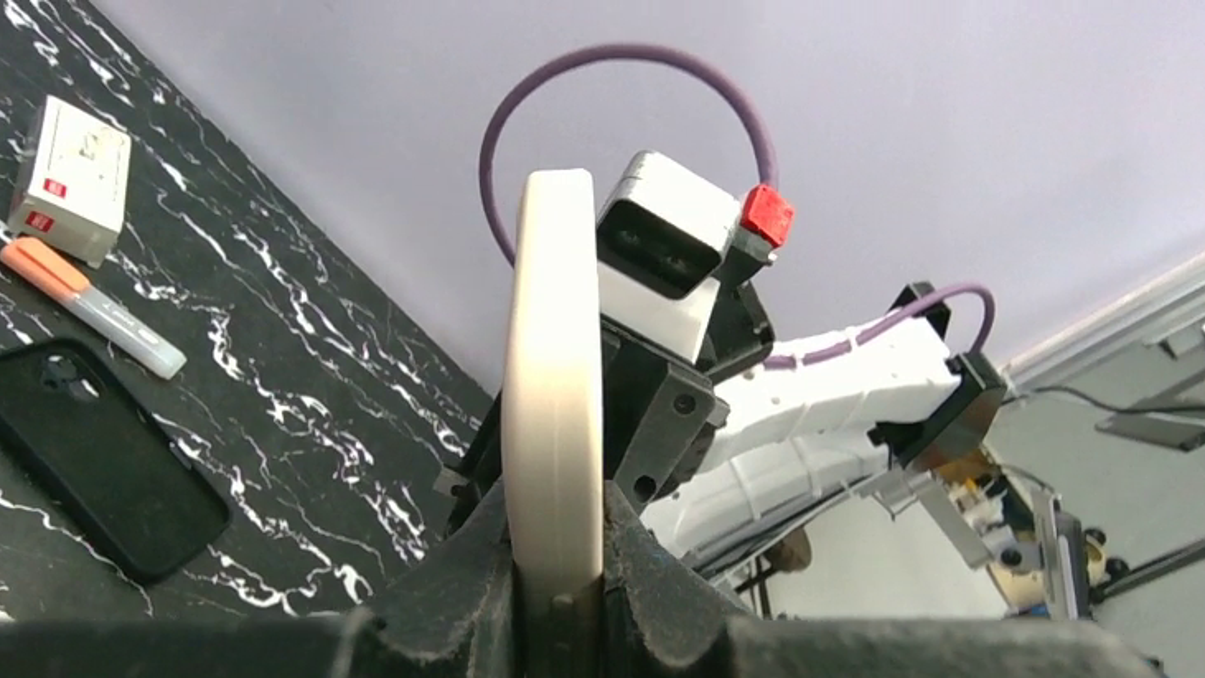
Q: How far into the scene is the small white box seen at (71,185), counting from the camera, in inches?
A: 18.0 inches.
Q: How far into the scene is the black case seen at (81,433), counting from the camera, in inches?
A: 15.8 inches.
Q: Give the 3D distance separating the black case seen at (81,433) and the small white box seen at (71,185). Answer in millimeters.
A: 174 millimeters.
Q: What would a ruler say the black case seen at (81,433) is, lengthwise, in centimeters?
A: 15.2 centimeters.
